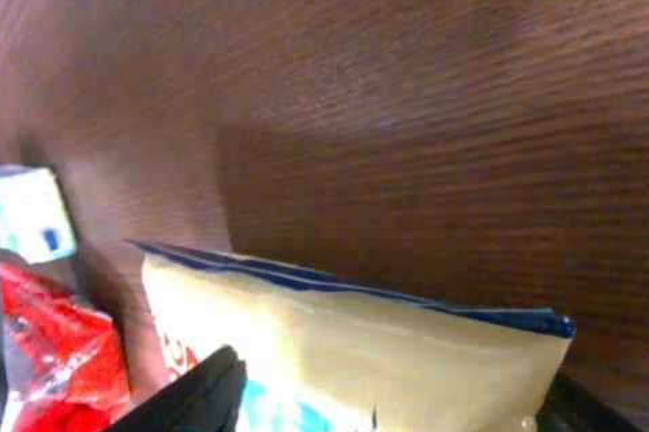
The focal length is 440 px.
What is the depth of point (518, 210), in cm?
8.8
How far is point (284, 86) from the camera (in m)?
0.12
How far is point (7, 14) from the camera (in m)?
0.23
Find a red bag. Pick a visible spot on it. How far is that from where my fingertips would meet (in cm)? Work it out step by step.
Where the fingertips would meet: pixel (375, 372), depth ≈ 9.5 cm
Red bag: pixel (63, 359), depth ≈ 24.6 cm
Ahead = object depth − fingertip depth = 24.6 − 9.5 = 15.1 cm
Right of the fingertips ≈ -17.5 cm
Down from the fingertips ≈ 4.9 cm
Straight-line distance = √(ahead² + right² + down²) = √(15.1² + (-17.5)² + 4.9²) = 23.6 cm
